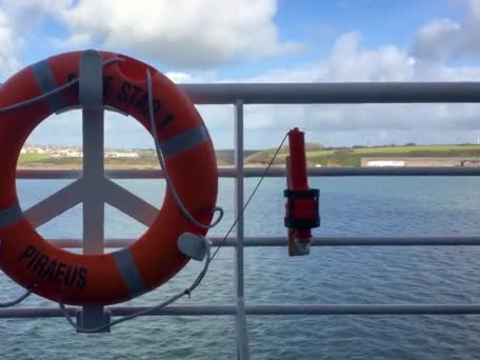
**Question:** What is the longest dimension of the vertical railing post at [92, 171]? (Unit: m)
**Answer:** 0.82 metres

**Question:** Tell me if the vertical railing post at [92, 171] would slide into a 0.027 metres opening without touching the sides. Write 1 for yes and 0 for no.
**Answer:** 0

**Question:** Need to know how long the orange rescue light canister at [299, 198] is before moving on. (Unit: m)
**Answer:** 0.37 metres

